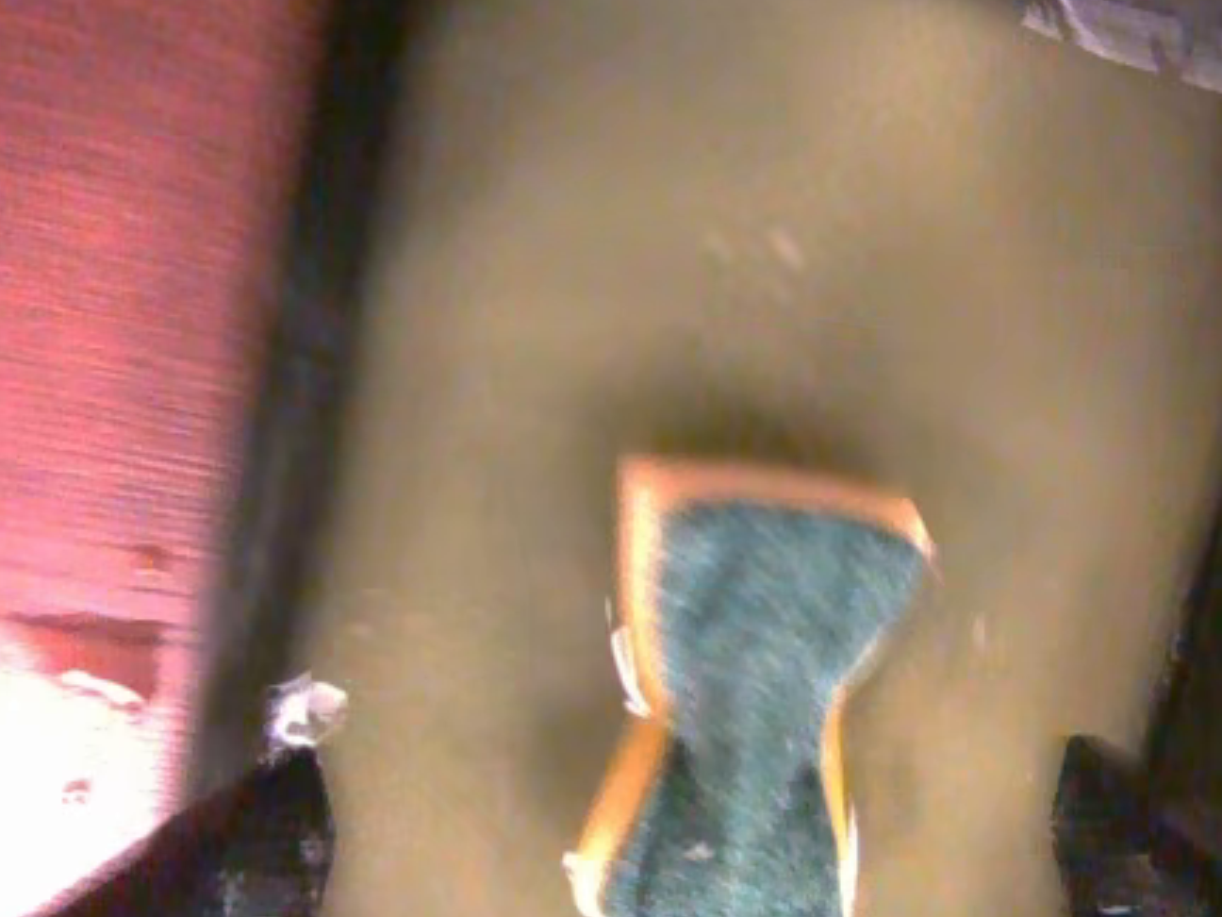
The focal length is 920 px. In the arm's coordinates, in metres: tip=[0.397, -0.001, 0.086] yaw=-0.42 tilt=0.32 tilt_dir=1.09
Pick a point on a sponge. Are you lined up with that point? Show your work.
Sponge: pixel (773, 558)
Going straight down, the gripper lands at: (686, 603)
Gap right in the image ≈ 0.015 m
Gap up in the image ≈ 0.008 m
Image right, in the arm's axes = (cos(yaw), sin(yaw)) = (cos(-0.42), sin(-0.42)) = (0.913, -0.408)
Image up, in the arm's axes = (-sin(yaw), cos(yaw)) = (0.408, 0.913)
Move = gap right × image right + gap up × image up = 0.015 × (0.913, -0.408) + 0.008 × (0.408, 0.913) = (0.017, 0.001) m
New position = tip + move = (0.397, -0.001) + (0.017, 0.001) = (0.414, 0.000) m
Length of the move = √(0.017² + 0.001²) = 0.017 m
Lined up (within 0.02 m)? 0.017 < 0.02, so yes
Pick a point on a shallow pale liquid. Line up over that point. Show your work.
Shallow pale liquid: pixel (804, 225)
Going straight down, the gripper lands at: (686, 603)
Gap right in the image ≈ 0.022 m
Gap up in the image ≈ 0.068 m
Image right, in the arm's axes = (cos(yaw), sin(yaw)) = (cos(-0.42), sin(-0.42)) = (0.913, -0.408)
Image up, in the arm's axes = (-sin(yaw), cos(yaw)) = (0.408, 0.913)
Move = gap right × image right + gap up × image up = 0.022 × (0.913, -0.408) + 0.068 × (0.408, 0.913) = (0.048, 0.053) m
New position = tip + move = (0.397, -0.001) + (0.048, 0.053) = (0.445, 0.052) m
Length of the move = √(0.048² + 0.053²) = 0.072 m
Lined up already (within 0.02 m)? 0.072 ≥ 0.02, so no
